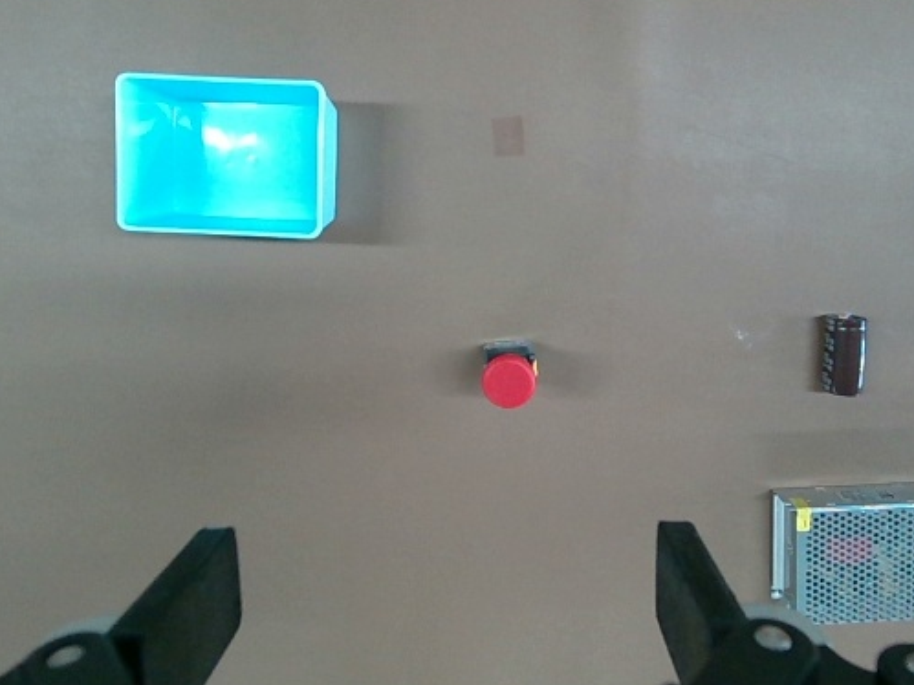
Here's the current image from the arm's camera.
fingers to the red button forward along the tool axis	342 mm
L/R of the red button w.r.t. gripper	right
